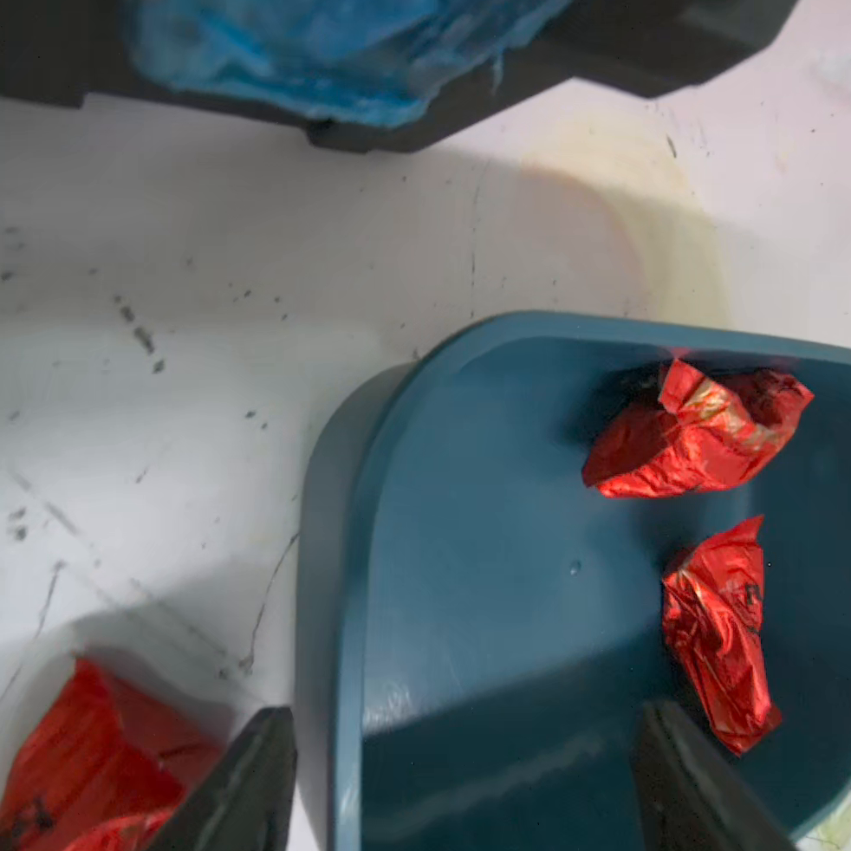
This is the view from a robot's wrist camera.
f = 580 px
Aiming the tool tip at the red tea bag located at (109, 763) without moving forward requires 7.6 cm left and 3.1 cm down.
The separation between the fingertips and the small red foil packet located at (687, 441) measures 12.8 cm.
